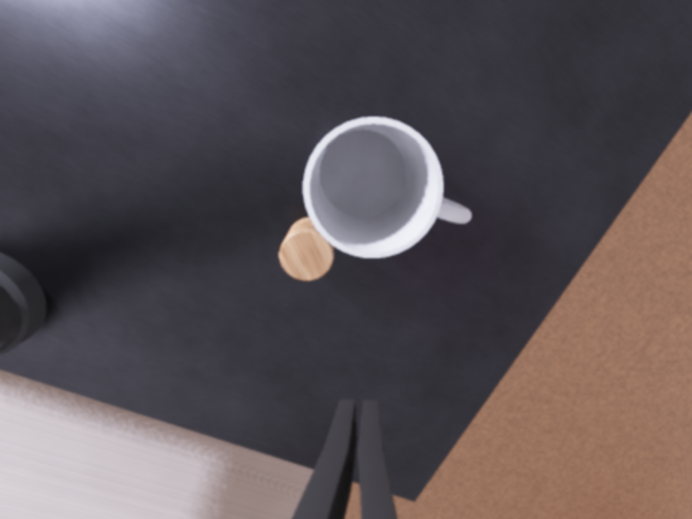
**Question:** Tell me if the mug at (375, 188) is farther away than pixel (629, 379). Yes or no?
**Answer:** No.

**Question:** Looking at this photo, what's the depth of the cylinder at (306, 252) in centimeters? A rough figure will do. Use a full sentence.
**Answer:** Seen from the camera, the cylinder at (306, 252) lies at a depth of 27 centimeters.

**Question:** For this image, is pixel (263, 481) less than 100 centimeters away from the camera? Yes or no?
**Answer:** Yes.

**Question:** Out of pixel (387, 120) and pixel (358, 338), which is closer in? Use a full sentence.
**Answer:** Between pixel (387, 120) and pixel (358, 338), the one that comes first in depth is pixel (387, 120).

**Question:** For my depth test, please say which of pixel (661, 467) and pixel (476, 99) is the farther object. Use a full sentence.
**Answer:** Of pixel (661, 467) and pixel (476, 99), the one with the larger depth is pixel (661, 467).

